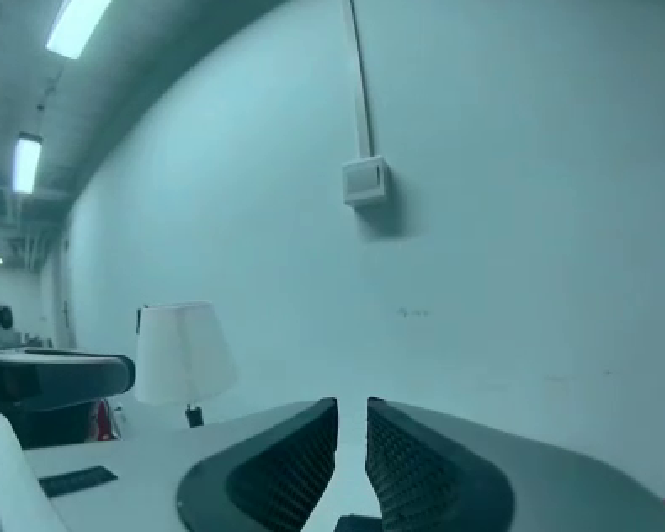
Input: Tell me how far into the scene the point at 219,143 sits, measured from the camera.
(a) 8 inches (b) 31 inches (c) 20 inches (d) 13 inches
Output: (b)
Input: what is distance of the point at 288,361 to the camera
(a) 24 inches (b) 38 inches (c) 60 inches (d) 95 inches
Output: (a)
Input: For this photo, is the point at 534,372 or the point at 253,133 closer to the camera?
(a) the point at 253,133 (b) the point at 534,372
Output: (b)
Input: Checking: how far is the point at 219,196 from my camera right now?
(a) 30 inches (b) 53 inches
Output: (a)
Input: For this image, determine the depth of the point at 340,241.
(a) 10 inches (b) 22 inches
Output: (b)
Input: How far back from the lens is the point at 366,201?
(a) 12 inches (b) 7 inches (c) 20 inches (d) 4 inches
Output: (c)
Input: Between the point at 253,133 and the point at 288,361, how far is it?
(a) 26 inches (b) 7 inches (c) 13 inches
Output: (a)
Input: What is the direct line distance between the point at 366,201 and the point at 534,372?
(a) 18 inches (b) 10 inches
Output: (a)
